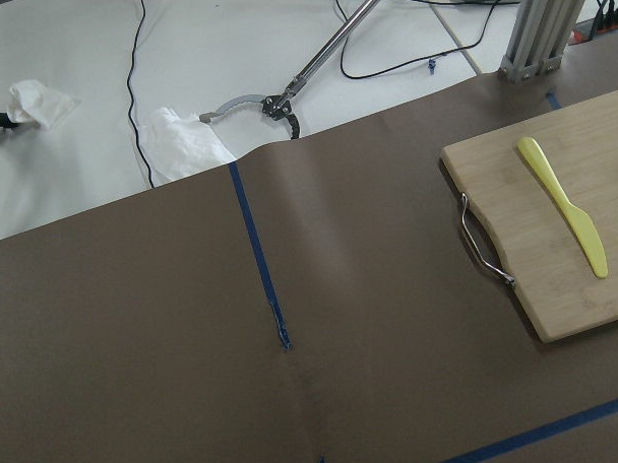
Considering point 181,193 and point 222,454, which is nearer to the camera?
point 222,454

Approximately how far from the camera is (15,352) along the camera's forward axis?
51.9cm

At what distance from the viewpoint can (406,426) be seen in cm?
43.6

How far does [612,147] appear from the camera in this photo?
523 mm

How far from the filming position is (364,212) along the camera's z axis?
545 mm

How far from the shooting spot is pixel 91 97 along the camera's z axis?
834mm

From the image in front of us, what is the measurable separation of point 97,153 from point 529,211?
647mm

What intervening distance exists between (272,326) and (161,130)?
0.42 metres

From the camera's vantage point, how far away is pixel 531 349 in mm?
453

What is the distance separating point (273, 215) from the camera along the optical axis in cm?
55.8

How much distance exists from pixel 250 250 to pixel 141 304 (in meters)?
0.14

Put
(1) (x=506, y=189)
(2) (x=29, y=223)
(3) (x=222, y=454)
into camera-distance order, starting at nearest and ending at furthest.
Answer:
(3) (x=222, y=454) < (1) (x=506, y=189) < (2) (x=29, y=223)

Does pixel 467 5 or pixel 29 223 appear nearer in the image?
pixel 29 223

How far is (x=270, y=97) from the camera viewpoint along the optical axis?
2.517 ft

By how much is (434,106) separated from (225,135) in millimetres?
332

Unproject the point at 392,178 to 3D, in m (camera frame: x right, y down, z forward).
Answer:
(0.099, -0.063, 0.561)

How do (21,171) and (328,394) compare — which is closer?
(328,394)

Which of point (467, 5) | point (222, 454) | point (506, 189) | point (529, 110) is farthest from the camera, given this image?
point (467, 5)

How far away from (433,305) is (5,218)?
0.66m

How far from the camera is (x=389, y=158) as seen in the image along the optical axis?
0.57 meters

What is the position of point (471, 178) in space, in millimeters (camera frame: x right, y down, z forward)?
(181, -60, 530)

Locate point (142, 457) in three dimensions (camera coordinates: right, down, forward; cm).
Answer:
(-16.0, 21.9, 45.3)

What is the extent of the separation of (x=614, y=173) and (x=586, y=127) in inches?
2.56
